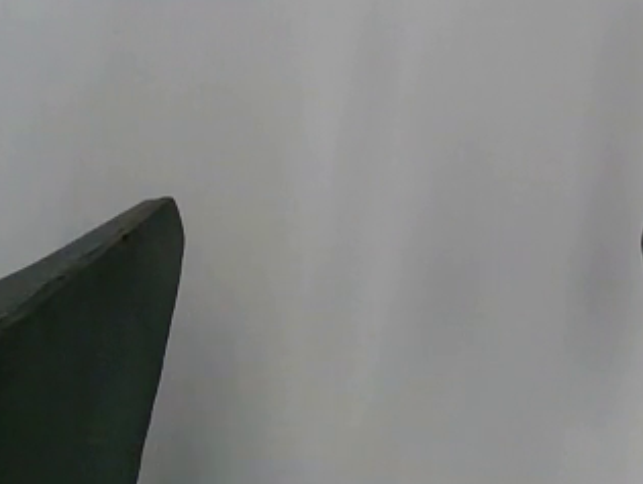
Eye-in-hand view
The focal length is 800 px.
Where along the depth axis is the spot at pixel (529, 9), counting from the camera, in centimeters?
Estimated at 35.0 cm.
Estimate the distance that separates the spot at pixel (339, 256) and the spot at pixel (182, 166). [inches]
4.0 in
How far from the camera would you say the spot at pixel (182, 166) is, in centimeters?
Roughly 41.3 cm from the viewpoint.
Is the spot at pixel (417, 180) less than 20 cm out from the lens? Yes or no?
no
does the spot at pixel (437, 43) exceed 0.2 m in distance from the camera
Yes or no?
yes
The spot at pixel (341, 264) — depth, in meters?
I'd estimate 0.368 m.
